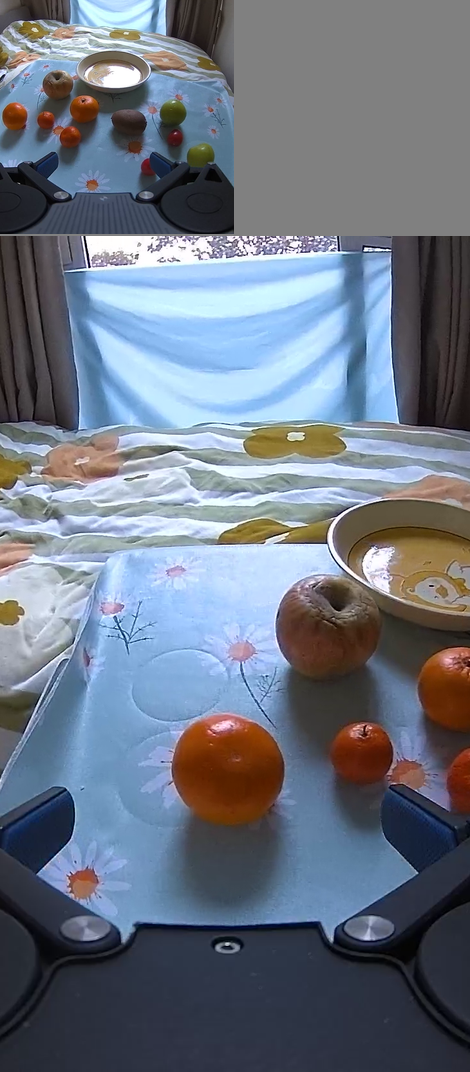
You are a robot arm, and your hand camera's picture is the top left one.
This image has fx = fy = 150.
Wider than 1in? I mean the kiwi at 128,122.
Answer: Yes.
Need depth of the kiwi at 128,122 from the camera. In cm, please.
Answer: 25.6cm.
